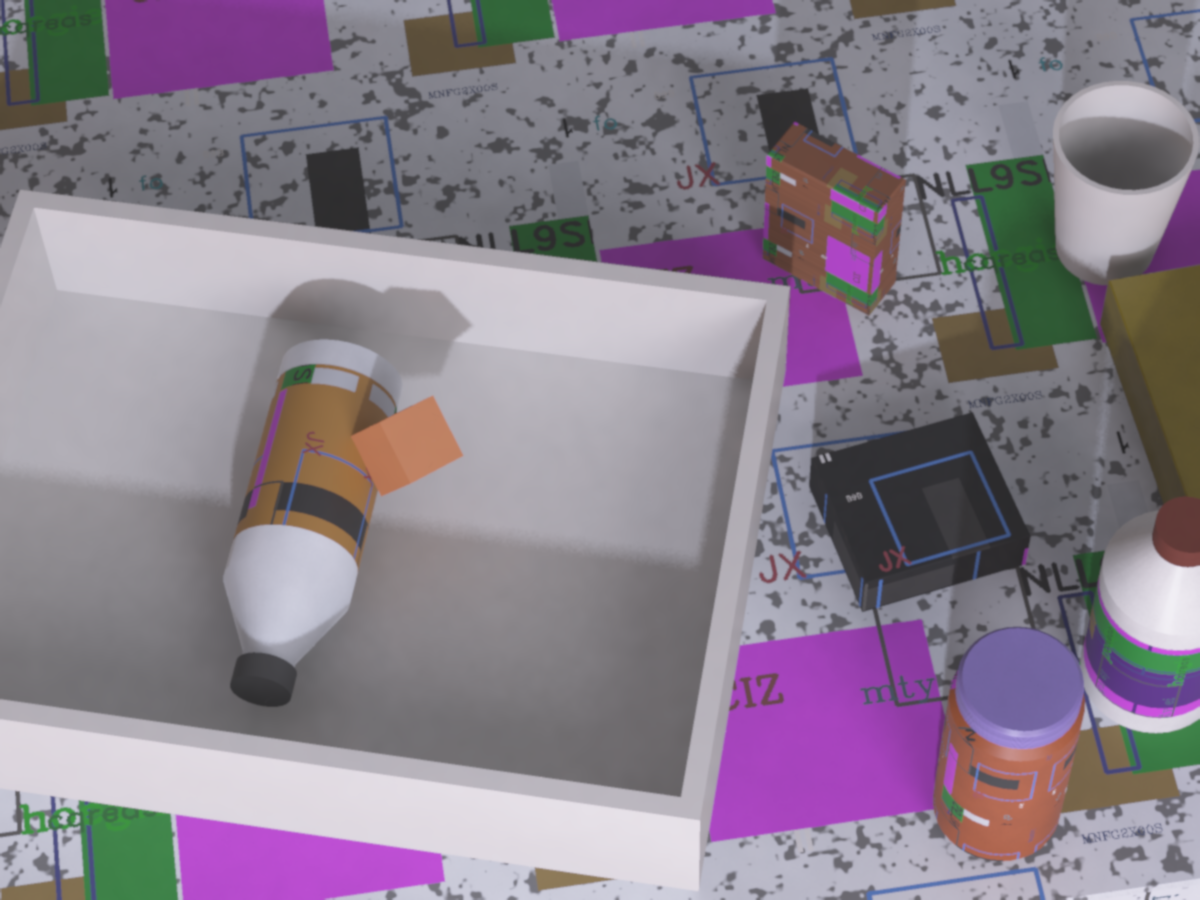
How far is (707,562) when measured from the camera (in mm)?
1559

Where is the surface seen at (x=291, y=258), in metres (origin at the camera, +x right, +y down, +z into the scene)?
(-0.158, -0.098, 1.597)

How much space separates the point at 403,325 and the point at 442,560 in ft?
0.462

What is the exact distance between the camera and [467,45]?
1749 millimetres

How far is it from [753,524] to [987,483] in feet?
0.408

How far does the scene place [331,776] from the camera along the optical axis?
1.428 metres

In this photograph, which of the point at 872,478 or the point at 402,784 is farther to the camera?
the point at 872,478

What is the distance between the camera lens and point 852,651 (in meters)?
1.533

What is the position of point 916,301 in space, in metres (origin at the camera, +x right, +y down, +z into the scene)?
(0.168, -0.079, 1.647)

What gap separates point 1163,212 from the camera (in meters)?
1.596

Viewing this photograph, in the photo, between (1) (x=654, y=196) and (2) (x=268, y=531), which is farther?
(1) (x=654, y=196)

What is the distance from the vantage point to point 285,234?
1586mm

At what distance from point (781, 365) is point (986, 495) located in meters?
0.124

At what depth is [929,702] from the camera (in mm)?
1517

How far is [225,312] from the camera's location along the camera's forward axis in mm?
1648

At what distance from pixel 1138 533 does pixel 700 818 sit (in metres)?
0.242

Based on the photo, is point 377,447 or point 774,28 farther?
point 774,28
